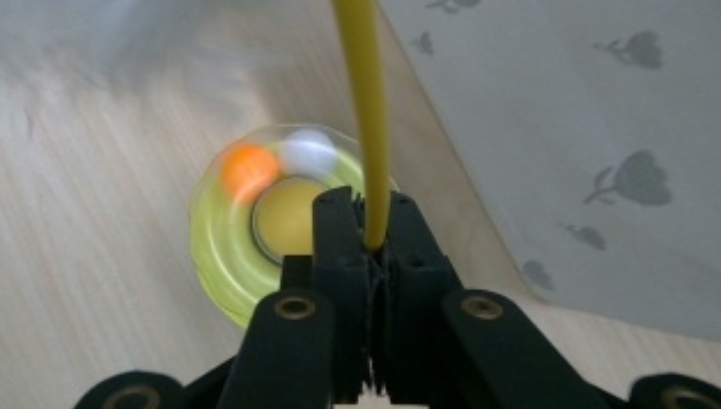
Q: Give me the depth of the surface at (175,240).
(A) 4.6 cm (B) 14.1 cm (C) 24.5 cm (D) 8.1 cm
A: C
Q: Give me the depth of the surface at (19,350).
(A) 22.6 cm (B) 6.7 cm (C) 12.3 cm
A: A
Q: Give me the depth of the surface at (258,63).
(A) 26.2 cm (B) 55.1 cm
A: A
Q: Give me the depth of the surface at (510,217).
(A) 52.7 cm (B) 108.7 cm (C) 25.6 cm (D) 224.1 cm
A: C
Q: Give me the depth of the surface at (345,230).
(A) 9.4 cm (B) 2.6 cm (C) 4.9 cm
A: A
Q: Give me the depth of the surface at (384,235).
(A) 9.2 cm (B) 17.8 cm (C) 34.4 cm
A: A
